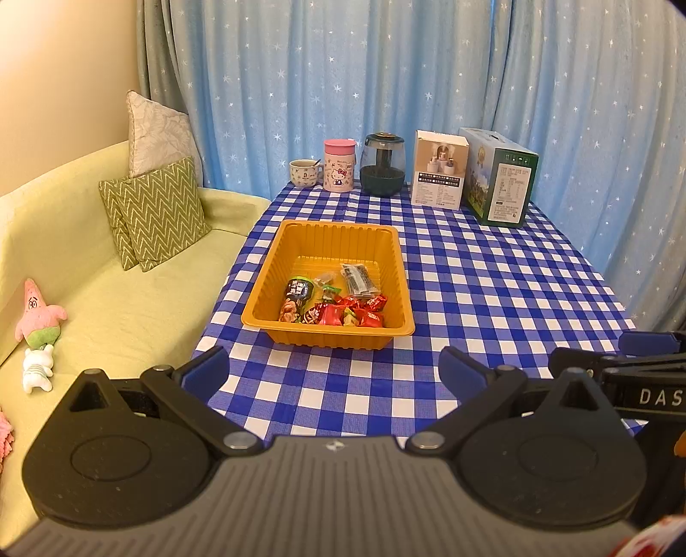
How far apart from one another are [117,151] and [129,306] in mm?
693

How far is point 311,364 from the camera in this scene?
41.6cm

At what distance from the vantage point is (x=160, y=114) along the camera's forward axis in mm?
1157

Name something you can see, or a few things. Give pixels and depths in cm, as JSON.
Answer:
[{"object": "pink cup", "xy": [339, 165], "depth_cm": 85.3}, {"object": "mug", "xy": [305, 174], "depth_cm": 88.2}, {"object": "white box", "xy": [438, 172], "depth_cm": 77.4}, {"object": "green box", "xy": [500, 178], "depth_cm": 67.4}, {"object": "yellow-green sofa", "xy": [129, 300], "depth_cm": 98.3}, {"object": "orange plastic tray", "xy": [339, 236], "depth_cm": 59.8}]

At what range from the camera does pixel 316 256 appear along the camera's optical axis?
61.7cm

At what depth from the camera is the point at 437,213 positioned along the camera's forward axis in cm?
79.9

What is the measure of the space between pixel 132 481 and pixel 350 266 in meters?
0.526

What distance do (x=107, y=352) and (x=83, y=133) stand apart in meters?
1.006

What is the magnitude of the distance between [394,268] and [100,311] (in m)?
1.037

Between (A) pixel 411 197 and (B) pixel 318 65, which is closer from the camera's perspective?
(A) pixel 411 197

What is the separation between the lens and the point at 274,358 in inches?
16.62

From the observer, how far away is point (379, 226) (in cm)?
59.6

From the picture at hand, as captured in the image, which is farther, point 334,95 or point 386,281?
point 334,95

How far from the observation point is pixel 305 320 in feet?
1.513

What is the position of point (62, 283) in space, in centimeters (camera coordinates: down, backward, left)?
(5.0, -92.3, 107.2)

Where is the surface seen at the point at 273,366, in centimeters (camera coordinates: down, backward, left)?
(12.9, -41.0, 8.2)

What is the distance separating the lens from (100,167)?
101.5 cm

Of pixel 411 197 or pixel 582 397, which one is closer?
pixel 582 397
